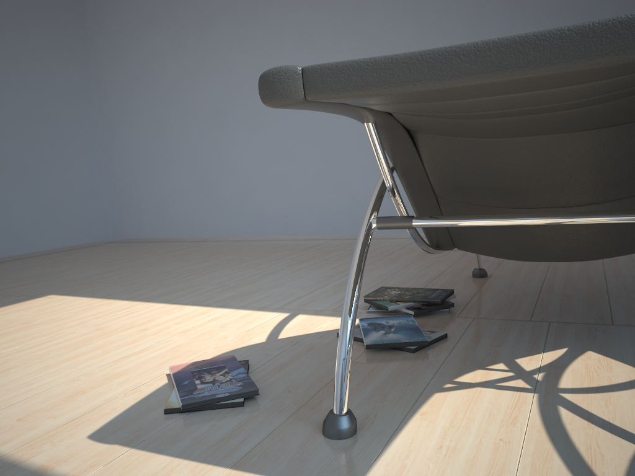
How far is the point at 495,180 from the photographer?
4.30 ft

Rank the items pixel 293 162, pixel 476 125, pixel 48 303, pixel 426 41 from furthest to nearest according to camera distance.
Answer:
pixel 293 162 → pixel 426 41 → pixel 48 303 → pixel 476 125

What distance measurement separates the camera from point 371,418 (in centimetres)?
122

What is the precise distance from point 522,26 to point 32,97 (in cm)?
424

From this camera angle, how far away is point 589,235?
4.67 ft

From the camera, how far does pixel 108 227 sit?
230 inches

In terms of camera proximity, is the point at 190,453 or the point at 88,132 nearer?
the point at 190,453

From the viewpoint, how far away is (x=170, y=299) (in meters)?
2.69

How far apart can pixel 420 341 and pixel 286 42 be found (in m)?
3.66

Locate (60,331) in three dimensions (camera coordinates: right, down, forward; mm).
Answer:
(-1024, 374, 2191)

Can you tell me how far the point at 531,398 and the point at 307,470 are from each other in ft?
1.87

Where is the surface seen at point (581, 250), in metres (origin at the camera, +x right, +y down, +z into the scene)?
(0.71, 0.03, 1.48)

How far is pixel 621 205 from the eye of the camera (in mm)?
1316

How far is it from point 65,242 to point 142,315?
11.3ft

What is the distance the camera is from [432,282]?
104 inches

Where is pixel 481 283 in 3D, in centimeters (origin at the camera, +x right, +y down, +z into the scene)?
(76, 21, 254)

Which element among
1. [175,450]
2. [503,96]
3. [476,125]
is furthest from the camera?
[175,450]

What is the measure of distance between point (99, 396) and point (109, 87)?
4837 millimetres

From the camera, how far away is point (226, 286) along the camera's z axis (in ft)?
9.60

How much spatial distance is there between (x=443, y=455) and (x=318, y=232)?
3.78 metres

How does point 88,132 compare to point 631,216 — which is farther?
point 88,132

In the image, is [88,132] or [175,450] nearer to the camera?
[175,450]

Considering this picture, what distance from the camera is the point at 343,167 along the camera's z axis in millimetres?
4602
